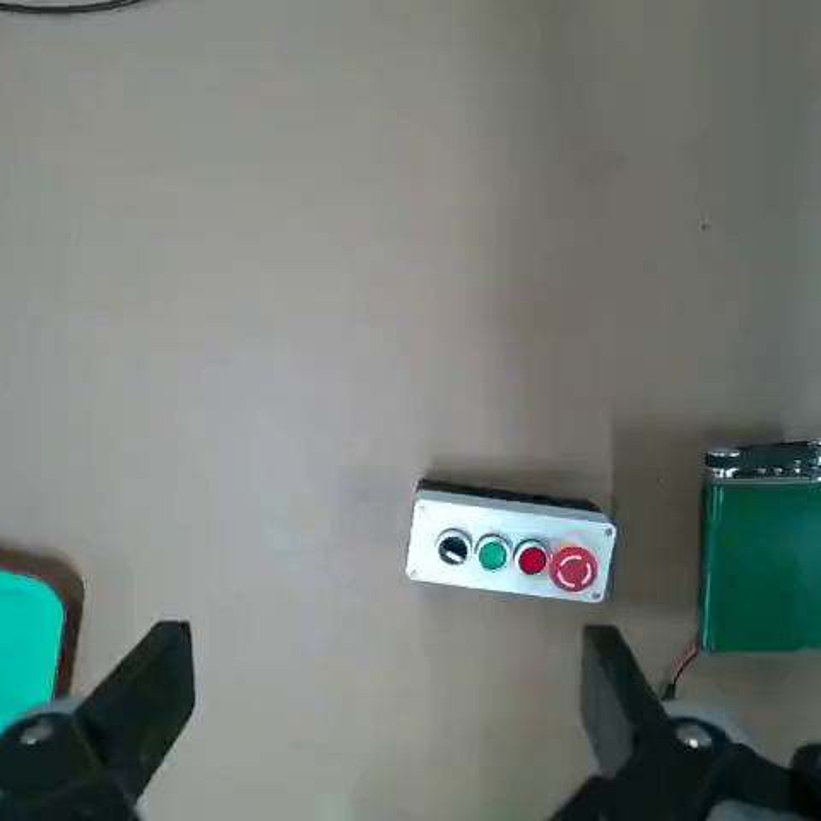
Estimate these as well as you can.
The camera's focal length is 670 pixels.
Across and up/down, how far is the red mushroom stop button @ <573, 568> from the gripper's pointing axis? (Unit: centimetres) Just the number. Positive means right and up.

12.1, -11.8

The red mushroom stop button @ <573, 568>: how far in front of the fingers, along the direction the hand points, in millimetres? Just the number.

374

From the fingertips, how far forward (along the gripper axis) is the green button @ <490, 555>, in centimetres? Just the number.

38.2

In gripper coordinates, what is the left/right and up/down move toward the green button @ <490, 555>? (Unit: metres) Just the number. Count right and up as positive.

0.054, -0.110

